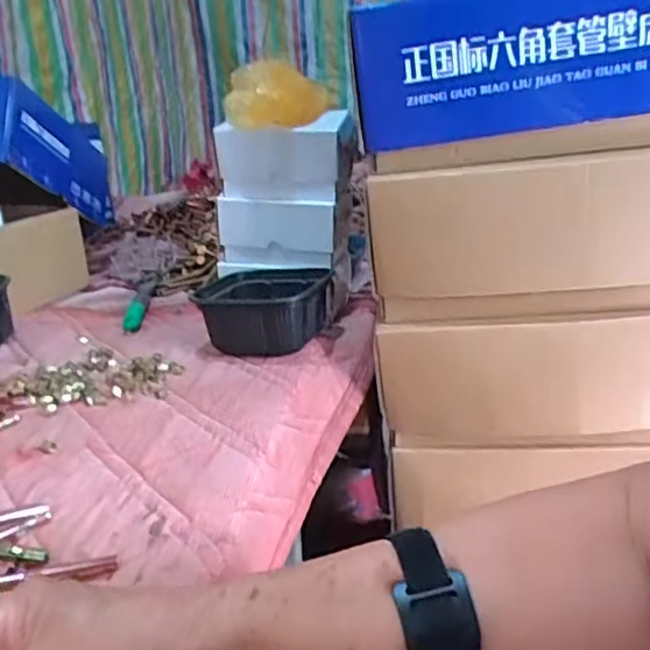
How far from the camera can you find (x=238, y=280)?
931 mm

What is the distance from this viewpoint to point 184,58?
2.390 meters

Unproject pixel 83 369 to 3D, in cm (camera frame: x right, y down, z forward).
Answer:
(-30.9, 5.7, 83.8)

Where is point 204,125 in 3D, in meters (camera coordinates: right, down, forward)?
(-0.463, -0.767, 2.520)

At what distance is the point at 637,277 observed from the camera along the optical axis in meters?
0.739

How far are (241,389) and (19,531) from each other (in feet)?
0.929

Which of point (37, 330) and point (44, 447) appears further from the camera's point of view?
point (37, 330)

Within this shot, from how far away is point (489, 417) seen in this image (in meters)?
0.809

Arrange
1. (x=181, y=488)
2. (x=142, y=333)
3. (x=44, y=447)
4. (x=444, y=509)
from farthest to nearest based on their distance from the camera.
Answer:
(x=142, y=333) > (x=444, y=509) > (x=44, y=447) > (x=181, y=488)

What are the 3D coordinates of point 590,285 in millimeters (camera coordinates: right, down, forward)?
(301, -44, 746)

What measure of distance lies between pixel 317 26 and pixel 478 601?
247.7 centimetres

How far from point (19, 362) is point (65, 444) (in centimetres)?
26.7

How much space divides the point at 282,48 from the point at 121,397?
2044mm

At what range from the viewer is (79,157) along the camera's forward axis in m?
1.188

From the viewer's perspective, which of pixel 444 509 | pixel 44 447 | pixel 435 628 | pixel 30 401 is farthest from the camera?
pixel 444 509

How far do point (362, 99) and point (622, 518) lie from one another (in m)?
0.590

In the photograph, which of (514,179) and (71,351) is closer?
(514,179)

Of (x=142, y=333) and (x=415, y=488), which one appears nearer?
(x=415, y=488)

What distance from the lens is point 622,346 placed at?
755mm

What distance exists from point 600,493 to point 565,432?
0.486m

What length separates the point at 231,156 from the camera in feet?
2.926

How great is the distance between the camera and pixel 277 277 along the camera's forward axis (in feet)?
3.053

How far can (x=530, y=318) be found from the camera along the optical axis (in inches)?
30.98
